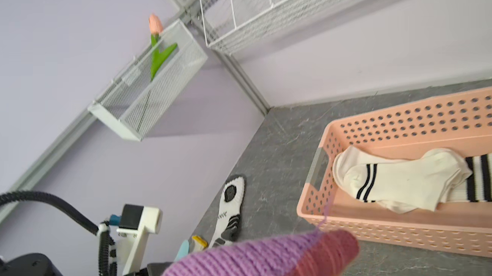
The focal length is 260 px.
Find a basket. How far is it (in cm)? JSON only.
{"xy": [480, 121], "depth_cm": 36.5}
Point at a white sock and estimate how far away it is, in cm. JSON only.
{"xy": [414, 183], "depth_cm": 39.7}
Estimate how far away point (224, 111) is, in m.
0.850
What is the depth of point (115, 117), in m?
0.560
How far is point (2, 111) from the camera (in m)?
0.531
